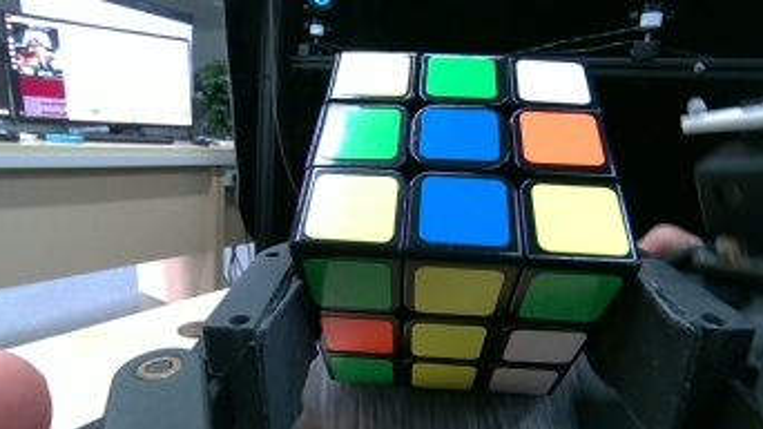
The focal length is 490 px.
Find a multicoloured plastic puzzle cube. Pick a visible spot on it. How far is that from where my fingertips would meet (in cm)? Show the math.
Where the fingertips would meet: pixel (442, 300), depth ≈ 11.4 cm
Multicoloured plastic puzzle cube: pixel (465, 260), depth ≈ 8.2 cm
Ahead = object depth - fingertip depth = 8.2 - 11.4 = -3.2 cm
Right of the fingertips ≈ 0.1 cm
Down from the fingertips ≈ -0.9 cm
Distance = √(ahead² + right² + down²) = √((-3.2)² + 0.1² + (-0.9)²) = 3.3 cm
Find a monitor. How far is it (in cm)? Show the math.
Location: (97, 74)
Edge pixels: (91, 124), (100, 28)
Size in pixels = √((100 - 91)² + (124 - 28)²) = 96 px
Actual size ≈ 36.4 cm
Distance from the camera = focal length × actual size / size in pixels = 490 × 36.4 / 96 = 185.8 cm
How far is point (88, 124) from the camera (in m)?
1.849
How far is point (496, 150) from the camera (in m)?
0.093
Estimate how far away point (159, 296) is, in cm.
206.1
